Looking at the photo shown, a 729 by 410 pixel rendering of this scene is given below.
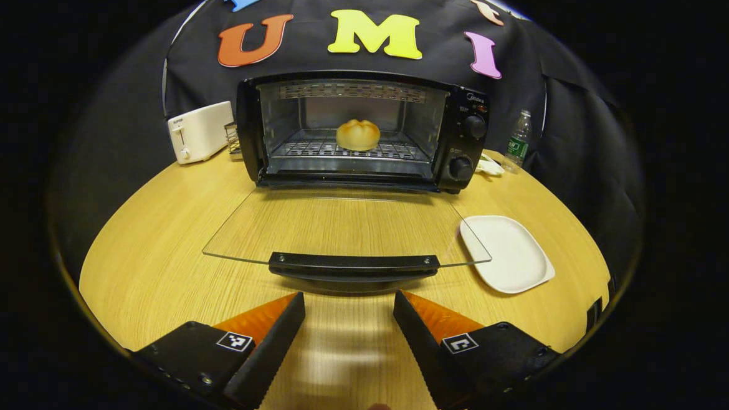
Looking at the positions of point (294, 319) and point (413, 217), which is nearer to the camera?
point (294, 319)

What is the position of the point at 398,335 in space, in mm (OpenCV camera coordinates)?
(28, 114, 121)

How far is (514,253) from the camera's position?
18.6 cm

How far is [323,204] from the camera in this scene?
0.254m

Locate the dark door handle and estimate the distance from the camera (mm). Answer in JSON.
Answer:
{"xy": [354, 265], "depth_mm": 139}

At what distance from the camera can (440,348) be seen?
63 mm

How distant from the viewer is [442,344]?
64 mm

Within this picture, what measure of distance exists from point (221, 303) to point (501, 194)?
451mm

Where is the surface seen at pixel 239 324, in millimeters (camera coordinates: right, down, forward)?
(-69, 76, 75)

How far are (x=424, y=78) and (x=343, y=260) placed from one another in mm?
229

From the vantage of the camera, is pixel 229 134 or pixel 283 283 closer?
pixel 283 283

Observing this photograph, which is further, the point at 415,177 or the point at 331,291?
the point at 415,177

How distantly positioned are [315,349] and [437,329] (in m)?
0.091

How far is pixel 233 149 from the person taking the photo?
35.9 centimetres

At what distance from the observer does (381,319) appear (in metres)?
0.133

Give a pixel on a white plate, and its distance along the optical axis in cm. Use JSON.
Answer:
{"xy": [506, 253], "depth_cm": 18.8}

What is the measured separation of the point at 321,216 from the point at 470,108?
9.40 inches

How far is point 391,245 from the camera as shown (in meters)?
0.201

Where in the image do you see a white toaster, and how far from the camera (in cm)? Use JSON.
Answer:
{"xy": [200, 131], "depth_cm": 30.8}

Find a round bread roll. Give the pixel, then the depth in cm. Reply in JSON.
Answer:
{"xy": [357, 134], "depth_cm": 26.1}

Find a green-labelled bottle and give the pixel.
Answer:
(518, 143)

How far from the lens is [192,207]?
22.5 centimetres
